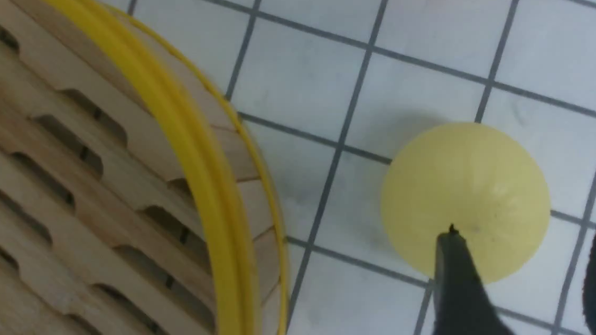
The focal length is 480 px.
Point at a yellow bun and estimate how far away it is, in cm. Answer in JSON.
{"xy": [465, 180], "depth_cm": 14.6}
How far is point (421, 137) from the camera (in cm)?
15.6
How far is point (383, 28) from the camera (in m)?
0.189
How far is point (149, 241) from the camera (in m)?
0.161
